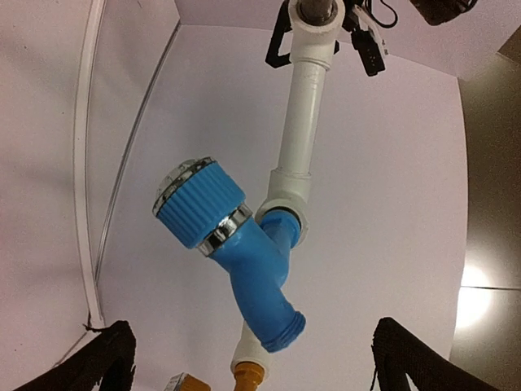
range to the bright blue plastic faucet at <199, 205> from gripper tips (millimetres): 56
